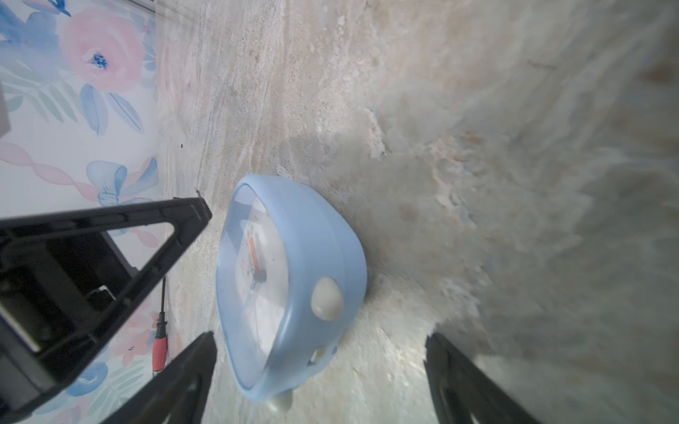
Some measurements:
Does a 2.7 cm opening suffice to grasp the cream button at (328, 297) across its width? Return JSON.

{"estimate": true}

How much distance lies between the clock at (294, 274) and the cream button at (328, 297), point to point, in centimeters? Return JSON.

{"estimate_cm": 1.5}

